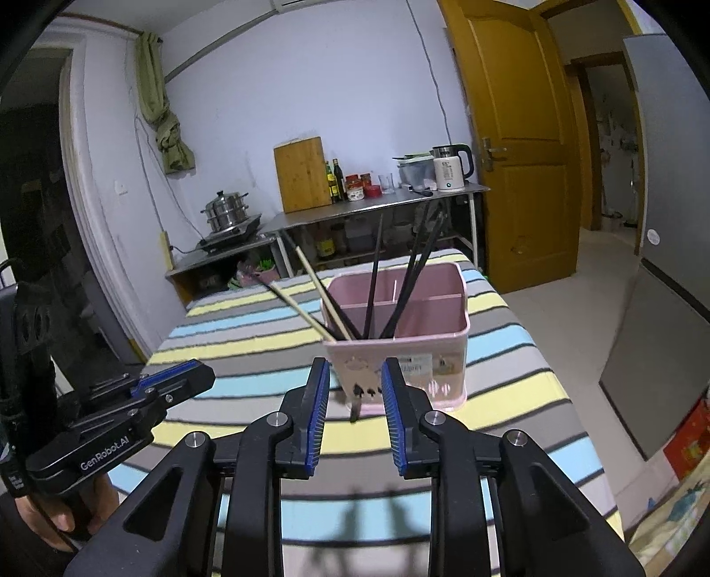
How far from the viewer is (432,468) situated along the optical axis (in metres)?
0.06

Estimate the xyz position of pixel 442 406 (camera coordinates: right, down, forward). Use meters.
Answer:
(0.102, 0.124, 0.281)

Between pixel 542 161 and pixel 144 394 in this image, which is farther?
pixel 542 161

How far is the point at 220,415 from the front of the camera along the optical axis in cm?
34.4

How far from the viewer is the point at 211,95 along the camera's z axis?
1.26 meters

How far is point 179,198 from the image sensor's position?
1501 millimetres

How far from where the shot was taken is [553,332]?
120.0cm

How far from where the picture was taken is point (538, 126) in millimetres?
1085

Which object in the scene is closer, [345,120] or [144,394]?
[144,394]

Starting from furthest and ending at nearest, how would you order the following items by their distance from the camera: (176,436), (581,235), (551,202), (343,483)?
(581,235)
(551,202)
(176,436)
(343,483)

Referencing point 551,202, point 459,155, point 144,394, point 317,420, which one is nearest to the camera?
point 317,420

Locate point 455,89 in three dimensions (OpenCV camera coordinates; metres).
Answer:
(0.665, -1.352, 1.297)

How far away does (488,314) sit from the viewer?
1.314ft

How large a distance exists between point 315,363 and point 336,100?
69.29 inches

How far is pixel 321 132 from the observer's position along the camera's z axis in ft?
4.78

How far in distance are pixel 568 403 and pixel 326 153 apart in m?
1.70

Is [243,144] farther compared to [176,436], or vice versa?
[243,144]

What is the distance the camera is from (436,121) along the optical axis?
1417 millimetres

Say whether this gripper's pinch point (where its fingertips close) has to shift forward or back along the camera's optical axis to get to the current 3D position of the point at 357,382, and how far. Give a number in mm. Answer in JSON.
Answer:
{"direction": "forward", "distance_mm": 159}

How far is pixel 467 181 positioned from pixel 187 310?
182.8 cm

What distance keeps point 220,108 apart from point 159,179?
616 mm

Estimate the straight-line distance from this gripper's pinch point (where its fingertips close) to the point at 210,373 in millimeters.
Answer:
105

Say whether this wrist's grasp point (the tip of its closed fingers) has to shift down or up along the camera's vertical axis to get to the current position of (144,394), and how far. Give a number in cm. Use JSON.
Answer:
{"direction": "down", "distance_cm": 1.9}

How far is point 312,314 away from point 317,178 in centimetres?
125.4

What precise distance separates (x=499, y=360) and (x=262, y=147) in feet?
5.72

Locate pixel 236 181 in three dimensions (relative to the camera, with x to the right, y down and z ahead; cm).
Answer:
(-77.3, -76.7, 157.7)

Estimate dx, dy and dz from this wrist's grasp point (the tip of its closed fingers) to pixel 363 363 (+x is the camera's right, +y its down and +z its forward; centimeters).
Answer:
(0.9, 2.9, 13.9)
